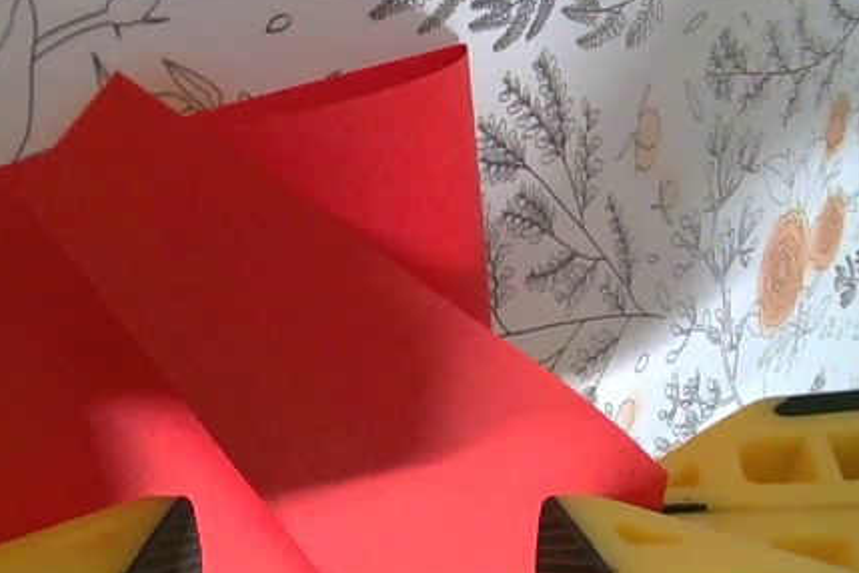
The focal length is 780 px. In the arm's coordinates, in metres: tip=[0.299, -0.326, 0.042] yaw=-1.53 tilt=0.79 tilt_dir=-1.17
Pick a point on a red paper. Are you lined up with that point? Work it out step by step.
Red paper: pixel (11, 305)
Where the gripper would land if lowered straight down: (288, 486)
Offset right in the picture: about -0.030 m
Offset up in the picture: about 0.030 m
Picture right, in the arm's axes = (cos(yaw), sin(yaw)) = (cos(-1.53), sin(-1.53)) = (0.041, -0.999)
Picture up, in the arm's axes = (-sin(yaw), cos(yaw)) = (0.999, 0.041)
Move = offset right * picture right + offset up * picture up = -0.030 * (0.041, -0.999) + 0.030 * (0.999, 0.041) = (0.029, 0.031) m
Goal = tip + move = (0.299, -0.326) + (0.029, 0.031) = (0.328, -0.295) m
Distance to move = sqrt(0.029^2 + 0.031^2) = 0.042 m
Lined up (within 0.02 m)? 0.042 >= 0.02, so no
